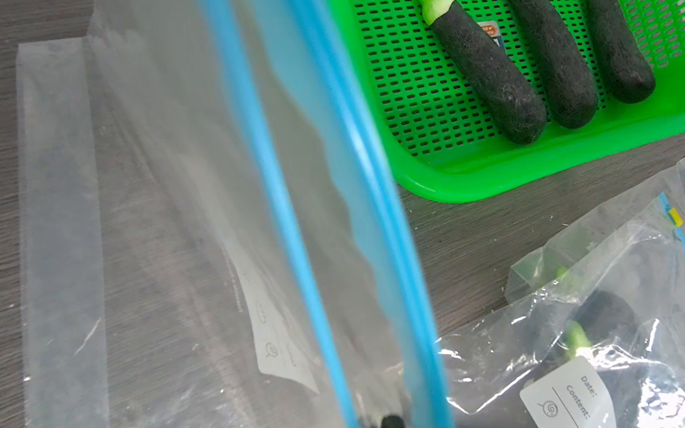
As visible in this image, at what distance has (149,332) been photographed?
0.792 feet

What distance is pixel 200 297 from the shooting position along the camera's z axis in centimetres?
24.9

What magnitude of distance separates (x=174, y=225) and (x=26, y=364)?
10.8 centimetres

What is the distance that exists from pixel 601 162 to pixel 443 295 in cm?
22.5

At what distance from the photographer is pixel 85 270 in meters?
0.240

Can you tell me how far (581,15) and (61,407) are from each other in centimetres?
53.1

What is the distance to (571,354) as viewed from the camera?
0.779 ft

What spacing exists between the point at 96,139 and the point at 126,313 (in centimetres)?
10.5

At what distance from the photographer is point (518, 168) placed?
223 millimetres

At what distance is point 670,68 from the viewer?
33.4 centimetres

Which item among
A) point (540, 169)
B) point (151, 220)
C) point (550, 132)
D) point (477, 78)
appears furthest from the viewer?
point (550, 132)

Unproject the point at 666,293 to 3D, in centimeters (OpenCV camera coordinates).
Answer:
(23.5, 5.4, 24.7)

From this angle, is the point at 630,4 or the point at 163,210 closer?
the point at 163,210

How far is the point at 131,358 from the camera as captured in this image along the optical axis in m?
0.238

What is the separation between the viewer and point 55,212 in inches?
9.50

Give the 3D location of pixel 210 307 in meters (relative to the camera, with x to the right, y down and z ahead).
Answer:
(-0.085, 0.058, 0.249)

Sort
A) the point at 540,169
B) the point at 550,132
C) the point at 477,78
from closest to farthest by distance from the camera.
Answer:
1. the point at 540,169
2. the point at 477,78
3. the point at 550,132

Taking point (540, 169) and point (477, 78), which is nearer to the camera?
point (540, 169)

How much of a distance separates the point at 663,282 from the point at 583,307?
65 mm

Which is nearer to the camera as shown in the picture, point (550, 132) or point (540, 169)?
point (540, 169)

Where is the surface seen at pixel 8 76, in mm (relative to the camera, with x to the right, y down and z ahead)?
(-203, -78, 249)

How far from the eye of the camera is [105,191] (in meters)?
0.247
